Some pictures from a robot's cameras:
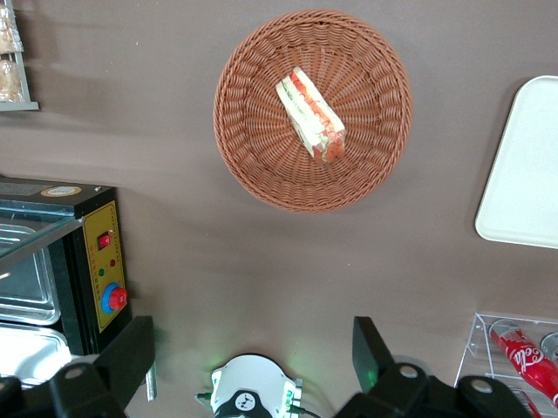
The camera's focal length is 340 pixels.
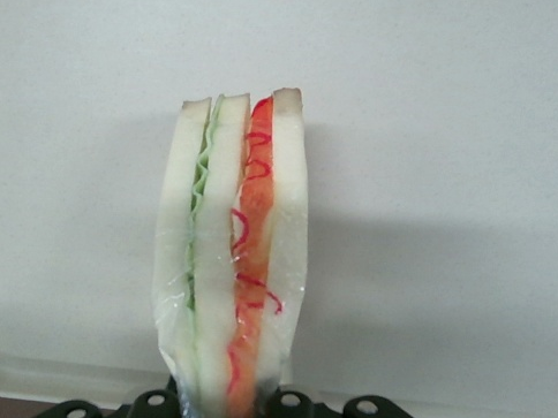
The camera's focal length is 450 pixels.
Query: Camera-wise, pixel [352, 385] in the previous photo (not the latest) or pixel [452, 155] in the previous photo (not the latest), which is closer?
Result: pixel [452, 155] in the previous photo (not the latest)
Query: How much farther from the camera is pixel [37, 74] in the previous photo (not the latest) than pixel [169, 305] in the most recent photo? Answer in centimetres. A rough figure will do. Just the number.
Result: 46
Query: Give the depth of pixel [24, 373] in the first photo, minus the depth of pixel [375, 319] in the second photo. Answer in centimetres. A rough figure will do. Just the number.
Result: 42
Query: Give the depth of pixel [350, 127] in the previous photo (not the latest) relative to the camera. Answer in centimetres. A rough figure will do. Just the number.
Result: 54
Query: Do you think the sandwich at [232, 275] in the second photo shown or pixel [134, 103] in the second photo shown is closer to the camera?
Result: sandwich at [232, 275] in the second photo shown
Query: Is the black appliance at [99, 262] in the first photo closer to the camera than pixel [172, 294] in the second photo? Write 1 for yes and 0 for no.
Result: 0
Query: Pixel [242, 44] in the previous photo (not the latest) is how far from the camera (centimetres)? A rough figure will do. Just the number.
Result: 48
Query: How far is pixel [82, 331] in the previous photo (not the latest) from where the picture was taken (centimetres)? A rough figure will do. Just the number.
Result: 59
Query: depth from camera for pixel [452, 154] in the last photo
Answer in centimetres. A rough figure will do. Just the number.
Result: 23
